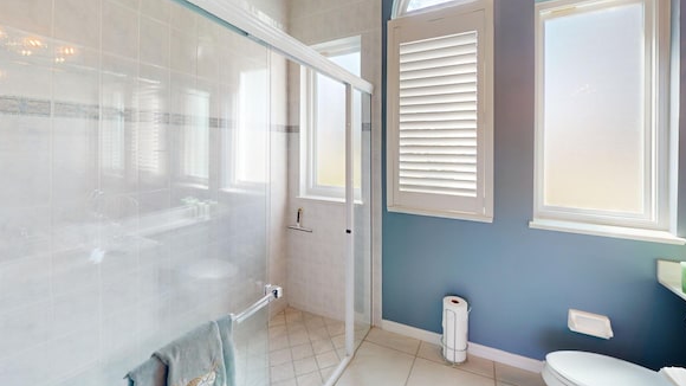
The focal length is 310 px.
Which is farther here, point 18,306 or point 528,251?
point 528,251

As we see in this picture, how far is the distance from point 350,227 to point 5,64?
1.74m

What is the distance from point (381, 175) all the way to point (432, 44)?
3.08 feet

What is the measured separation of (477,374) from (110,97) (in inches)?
94.0

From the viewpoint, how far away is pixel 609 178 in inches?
69.3

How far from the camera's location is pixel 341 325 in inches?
86.5

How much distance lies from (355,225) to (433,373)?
1.03 m

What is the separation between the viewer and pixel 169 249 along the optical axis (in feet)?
5.02

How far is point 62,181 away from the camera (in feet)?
4.04

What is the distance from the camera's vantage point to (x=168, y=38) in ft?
5.00

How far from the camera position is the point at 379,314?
94.4 inches

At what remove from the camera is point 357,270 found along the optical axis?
2289 mm

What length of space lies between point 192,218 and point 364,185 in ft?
3.93

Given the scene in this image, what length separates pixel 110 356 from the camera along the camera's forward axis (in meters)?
1.33

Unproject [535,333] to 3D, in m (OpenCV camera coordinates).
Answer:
(1.17, 0.85, 1.87)

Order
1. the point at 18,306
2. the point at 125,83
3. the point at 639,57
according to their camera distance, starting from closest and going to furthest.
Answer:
1. the point at 18,306
2. the point at 125,83
3. the point at 639,57

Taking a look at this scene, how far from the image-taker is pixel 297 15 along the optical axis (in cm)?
262

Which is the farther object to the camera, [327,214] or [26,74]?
[327,214]

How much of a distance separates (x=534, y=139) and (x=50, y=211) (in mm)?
2341

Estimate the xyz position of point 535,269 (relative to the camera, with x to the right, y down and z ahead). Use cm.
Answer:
(116, 46, 186)

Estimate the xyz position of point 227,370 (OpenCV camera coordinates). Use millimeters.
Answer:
(-443, 681, 1220)

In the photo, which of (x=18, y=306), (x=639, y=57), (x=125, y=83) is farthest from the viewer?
(x=639, y=57)

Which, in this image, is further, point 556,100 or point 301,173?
point 301,173
